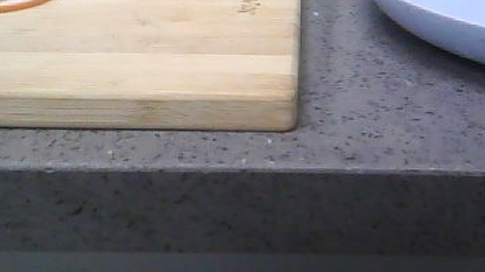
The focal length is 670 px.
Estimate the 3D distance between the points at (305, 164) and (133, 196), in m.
0.065
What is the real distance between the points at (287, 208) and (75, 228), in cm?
8.1
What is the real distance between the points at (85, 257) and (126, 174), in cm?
6.3
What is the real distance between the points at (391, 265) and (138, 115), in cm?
12.3
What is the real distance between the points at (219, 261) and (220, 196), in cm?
5.0
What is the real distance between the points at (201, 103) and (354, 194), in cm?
6.8
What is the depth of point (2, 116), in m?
0.263
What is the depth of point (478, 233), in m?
0.253
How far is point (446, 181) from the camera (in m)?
0.244
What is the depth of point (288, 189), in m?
0.246
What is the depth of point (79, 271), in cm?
28.7
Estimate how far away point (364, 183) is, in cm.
24.5
